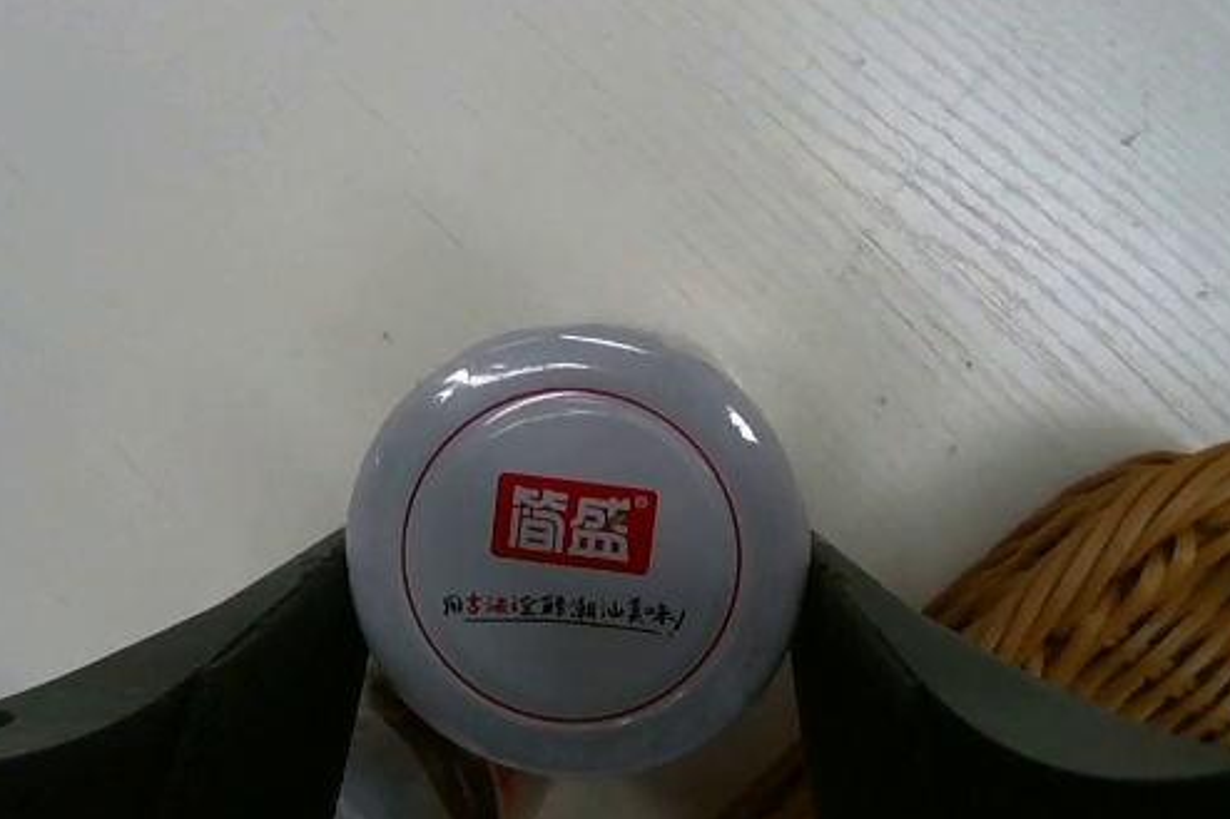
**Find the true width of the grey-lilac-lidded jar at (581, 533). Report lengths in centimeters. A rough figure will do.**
6 centimeters.

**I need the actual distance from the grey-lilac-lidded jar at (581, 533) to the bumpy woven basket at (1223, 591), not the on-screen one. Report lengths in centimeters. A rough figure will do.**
14 centimeters.

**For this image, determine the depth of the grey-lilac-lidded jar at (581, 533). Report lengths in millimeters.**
127 millimeters.

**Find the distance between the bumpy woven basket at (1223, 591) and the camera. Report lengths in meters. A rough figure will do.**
0.19 meters.

